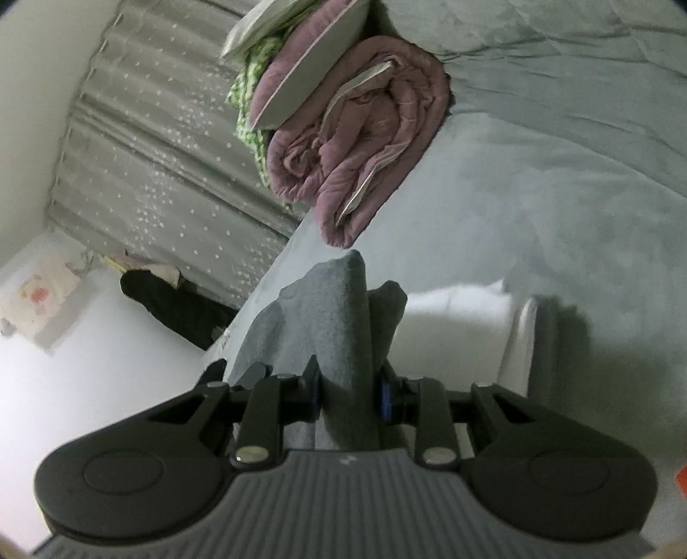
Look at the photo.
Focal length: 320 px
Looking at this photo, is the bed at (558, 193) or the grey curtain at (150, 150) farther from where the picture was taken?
grey curtain
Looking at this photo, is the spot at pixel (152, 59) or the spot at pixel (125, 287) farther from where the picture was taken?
spot at pixel (125, 287)
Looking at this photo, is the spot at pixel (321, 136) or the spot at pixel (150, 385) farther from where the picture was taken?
spot at pixel (150, 385)
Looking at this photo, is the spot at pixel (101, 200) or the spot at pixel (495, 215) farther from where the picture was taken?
spot at pixel (101, 200)
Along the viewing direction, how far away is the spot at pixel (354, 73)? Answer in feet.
1.9
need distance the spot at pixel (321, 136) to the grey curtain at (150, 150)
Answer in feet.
6.3
